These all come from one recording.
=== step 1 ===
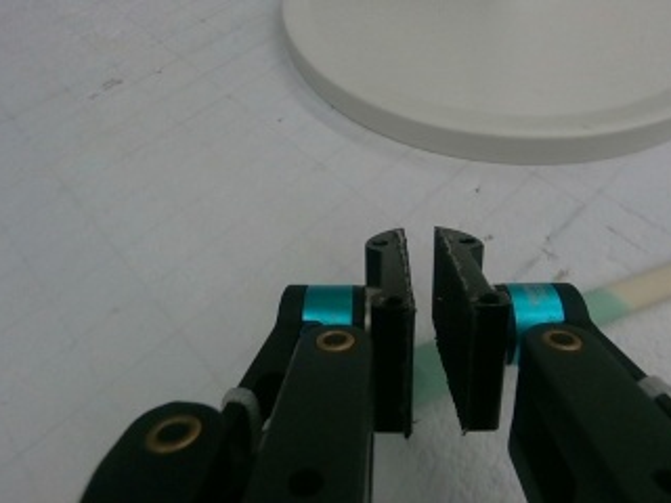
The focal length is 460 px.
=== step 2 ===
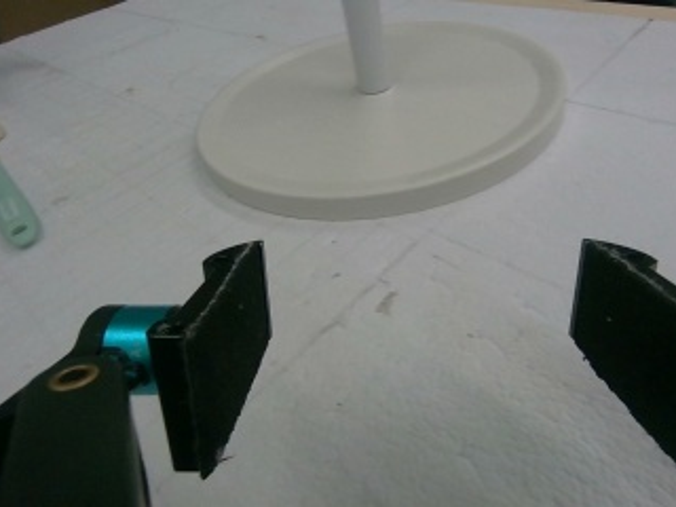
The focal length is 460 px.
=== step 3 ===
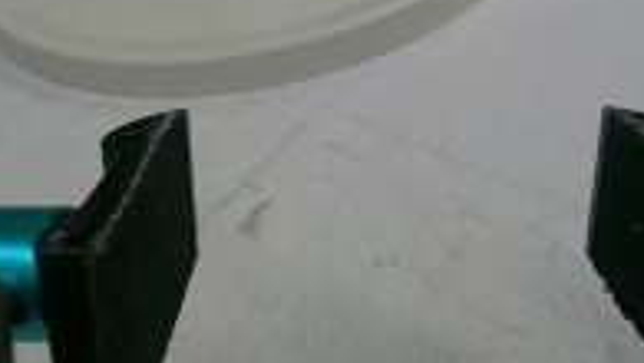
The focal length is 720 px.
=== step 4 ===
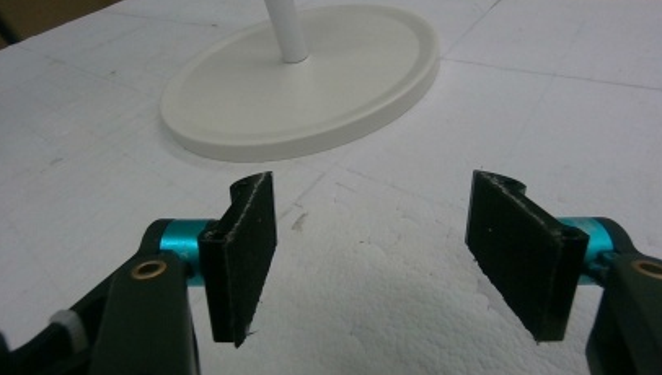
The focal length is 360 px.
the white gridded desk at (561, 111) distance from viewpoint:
0.183 m.
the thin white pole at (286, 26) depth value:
0.244 m.
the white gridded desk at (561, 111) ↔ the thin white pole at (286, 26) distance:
0.179 m.
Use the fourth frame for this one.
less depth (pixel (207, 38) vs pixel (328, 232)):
Pixel (328, 232).
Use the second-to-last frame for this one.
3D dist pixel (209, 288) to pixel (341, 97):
0.066 m.
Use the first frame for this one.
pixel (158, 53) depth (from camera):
0.216 m.
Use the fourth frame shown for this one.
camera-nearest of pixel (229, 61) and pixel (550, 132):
Pixel (550, 132).
